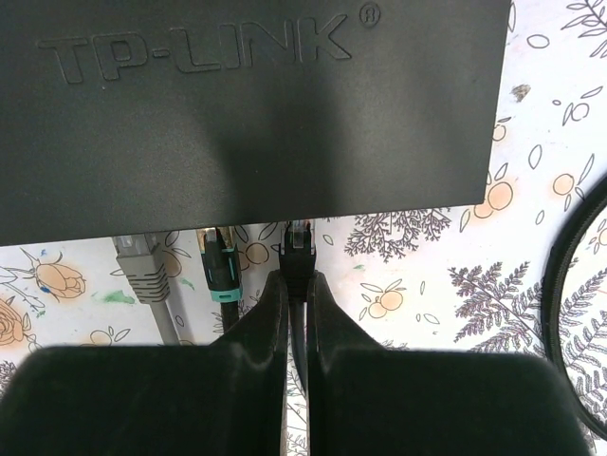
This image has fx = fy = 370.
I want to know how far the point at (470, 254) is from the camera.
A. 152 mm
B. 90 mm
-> A. 152 mm
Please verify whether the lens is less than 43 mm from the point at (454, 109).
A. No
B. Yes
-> A. No
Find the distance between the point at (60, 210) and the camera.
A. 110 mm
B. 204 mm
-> A. 110 mm
